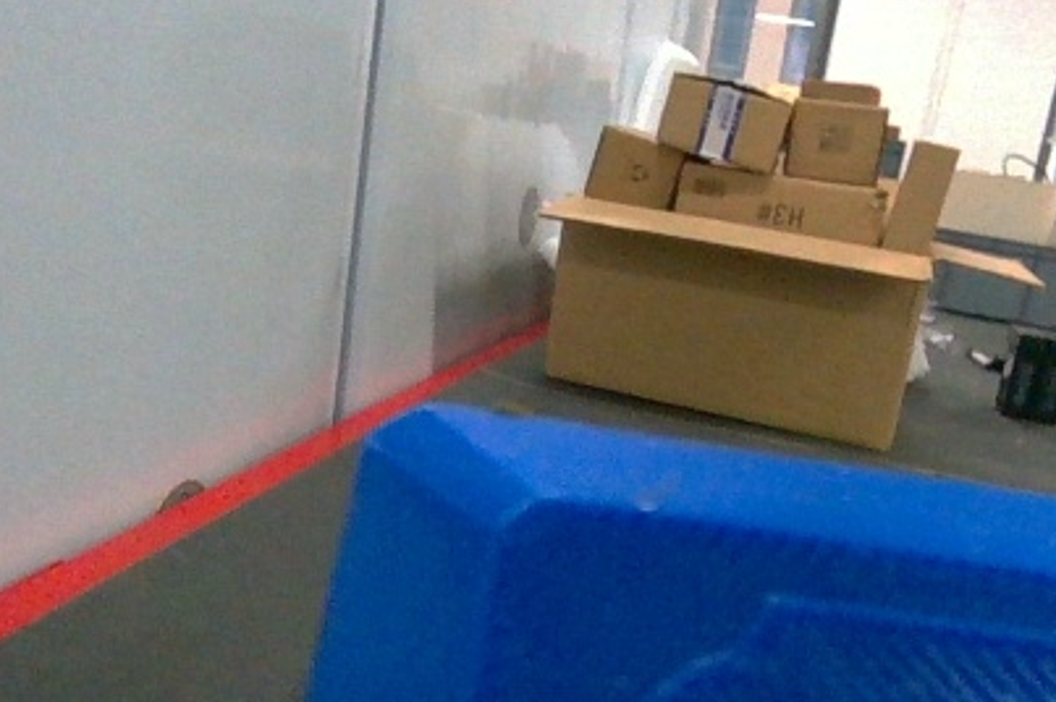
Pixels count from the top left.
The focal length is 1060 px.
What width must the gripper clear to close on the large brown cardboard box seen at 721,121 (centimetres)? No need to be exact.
~10 cm

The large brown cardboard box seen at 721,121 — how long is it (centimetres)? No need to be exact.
~16 cm

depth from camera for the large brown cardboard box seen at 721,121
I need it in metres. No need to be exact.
~1.38 m

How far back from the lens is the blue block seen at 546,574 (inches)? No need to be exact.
~3 in

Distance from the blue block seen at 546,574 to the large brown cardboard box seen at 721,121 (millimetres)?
~1383 mm

